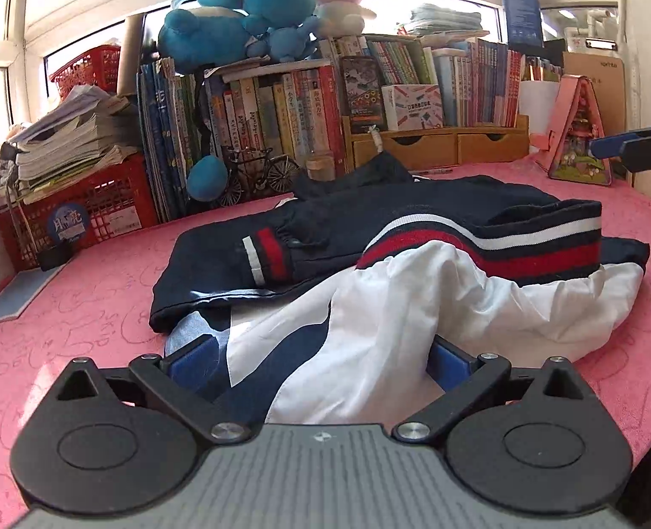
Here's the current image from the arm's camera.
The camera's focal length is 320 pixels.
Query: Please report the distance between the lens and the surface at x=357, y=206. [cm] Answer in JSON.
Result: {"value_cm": 36.8}
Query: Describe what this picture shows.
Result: A gripper reaches toward a crumpled navy, white and red jacket on a pink patterned surface, with rows of books, blue plush toys, a red basket of papers and other items behind it.
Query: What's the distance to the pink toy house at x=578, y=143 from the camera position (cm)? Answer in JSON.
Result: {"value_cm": 49.4}
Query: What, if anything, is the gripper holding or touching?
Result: The gripper's blue-tipped fingers are touching the white and navy garment in front of it, but it isn't clear whether they have a firm hold on it.
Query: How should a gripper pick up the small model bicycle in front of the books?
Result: Gently, by its frame
